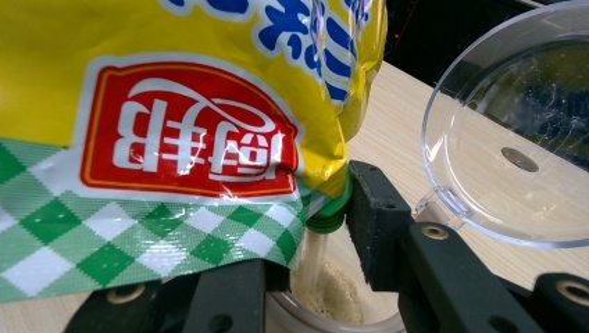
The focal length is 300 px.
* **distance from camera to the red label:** 6.7 cm
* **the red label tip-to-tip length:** 4.5 cm
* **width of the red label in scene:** 2.8 cm
